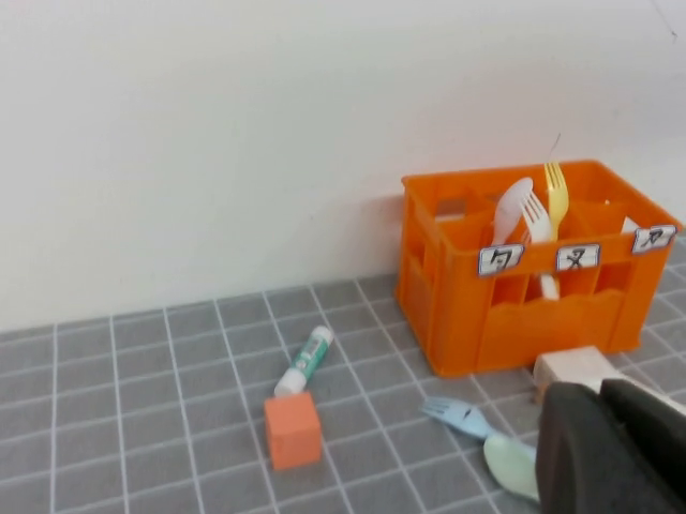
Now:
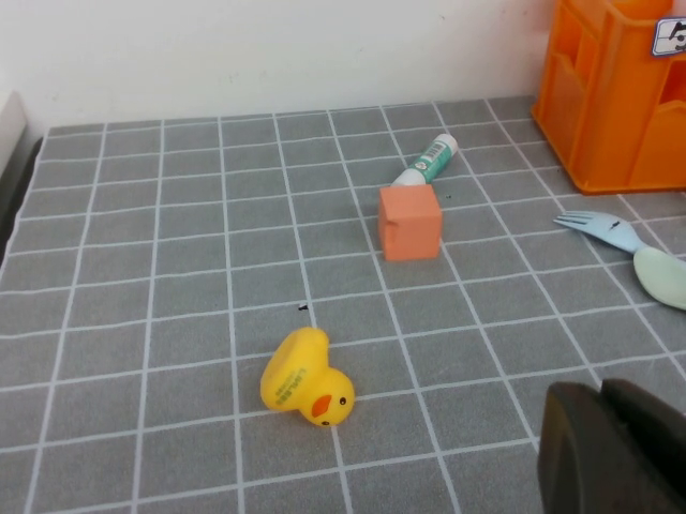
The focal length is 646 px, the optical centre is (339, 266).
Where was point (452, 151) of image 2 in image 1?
[328, 342]
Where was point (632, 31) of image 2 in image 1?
[461, 259]
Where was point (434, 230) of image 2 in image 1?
[315, 438]
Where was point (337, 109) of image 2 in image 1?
[223, 298]
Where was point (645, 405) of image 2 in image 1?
on the gripper
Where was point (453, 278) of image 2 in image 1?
[335, 482]
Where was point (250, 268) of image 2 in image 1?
[146, 492]
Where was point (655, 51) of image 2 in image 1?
[480, 272]
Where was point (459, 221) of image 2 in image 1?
[338, 416]
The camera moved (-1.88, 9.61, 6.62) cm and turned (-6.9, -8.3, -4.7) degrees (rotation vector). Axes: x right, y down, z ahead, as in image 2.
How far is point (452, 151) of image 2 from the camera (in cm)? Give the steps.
Same point in image 1: (328, 342)
Lens distortion: small
Corrected for the turn = (328, 342) rotated by (6.9, 8.3, 4.7) degrees = (419, 267)
Disparity in y = 267 - 151 = 116 px
Pixels from centre = 267 - 266 = 1 px
Depth = (focal length × move down - pixels from centre × move ahead) / disparity = (646 × 9.61 - 1 × 6.62) / 116 = (6208.06 - 6.62) / 116 = 6201.44 / 116 = 53.5 cm
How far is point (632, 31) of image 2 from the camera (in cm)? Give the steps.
Same point in image 1: (461, 259)
Lens distortion: small
Corrected for the turn = (461, 259) rotated by (6.9, 8.3, 4.7) degrees = (566, 193)
Disparity in y = 193 - 31 = 162 px
Pixels from centre = 193 - 266 = -73 px
Depth = (focal length × move down - pixels from centre × move ahead) / disparity = (646 × 9.61 - (-73) × 6.62) / 162 = (6208.06 - (-483.26)) / 162 = 6691.32 / 162 = 41.3 cm
